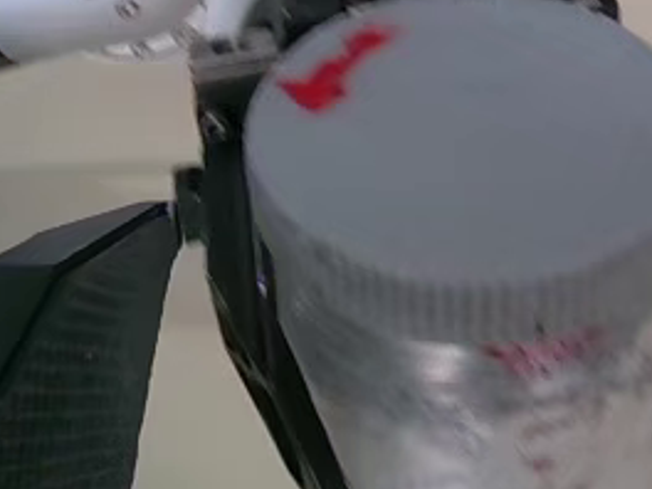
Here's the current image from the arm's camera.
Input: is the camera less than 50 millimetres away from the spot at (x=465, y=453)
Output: no
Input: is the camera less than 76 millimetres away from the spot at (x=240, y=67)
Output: no
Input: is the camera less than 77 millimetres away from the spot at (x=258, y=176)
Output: no
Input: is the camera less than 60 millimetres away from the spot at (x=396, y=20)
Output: no
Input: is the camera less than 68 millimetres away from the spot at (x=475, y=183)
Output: no
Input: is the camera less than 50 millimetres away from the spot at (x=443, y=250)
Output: no
